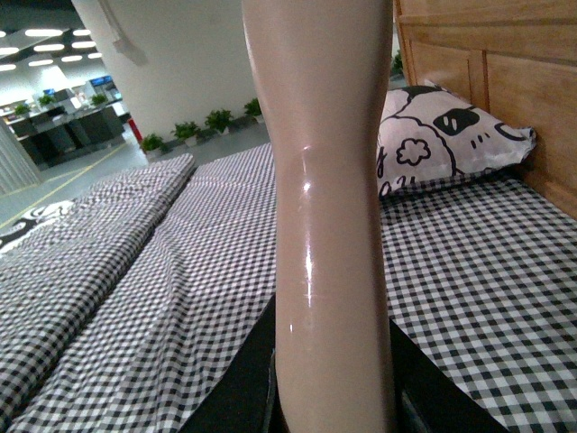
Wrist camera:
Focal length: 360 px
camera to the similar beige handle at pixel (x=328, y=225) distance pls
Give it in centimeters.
7.4 cm.
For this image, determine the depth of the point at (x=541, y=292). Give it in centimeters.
49.7 cm.
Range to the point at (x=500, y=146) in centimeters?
68.6 cm.
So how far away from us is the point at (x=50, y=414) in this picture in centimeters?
59.2 cm.
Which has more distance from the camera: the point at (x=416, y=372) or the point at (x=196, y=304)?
The point at (x=196, y=304).
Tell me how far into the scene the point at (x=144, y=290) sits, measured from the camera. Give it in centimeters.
86.0 cm.
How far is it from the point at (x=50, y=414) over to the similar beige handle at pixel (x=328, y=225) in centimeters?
73.0 cm.
